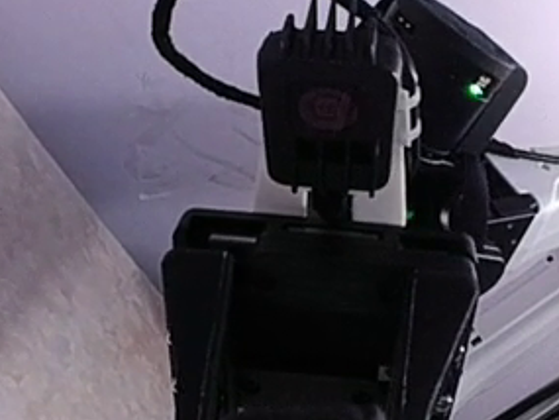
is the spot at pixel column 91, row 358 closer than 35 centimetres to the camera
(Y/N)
N

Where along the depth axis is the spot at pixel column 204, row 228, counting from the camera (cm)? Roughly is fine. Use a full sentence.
The spot at pixel column 204, row 228 is at a depth of 23 centimetres.

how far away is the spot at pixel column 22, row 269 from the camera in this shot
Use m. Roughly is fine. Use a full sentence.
From the lens, the spot at pixel column 22, row 269 is about 0.43 metres away.

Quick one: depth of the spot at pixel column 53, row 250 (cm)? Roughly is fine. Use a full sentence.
Along the camera's viewing axis, the spot at pixel column 53, row 250 is 49 centimetres out.

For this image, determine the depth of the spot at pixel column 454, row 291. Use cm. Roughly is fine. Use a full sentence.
Measured from the camera, the spot at pixel column 454, row 291 is 20 centimetres away.

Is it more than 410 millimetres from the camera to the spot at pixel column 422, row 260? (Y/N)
N

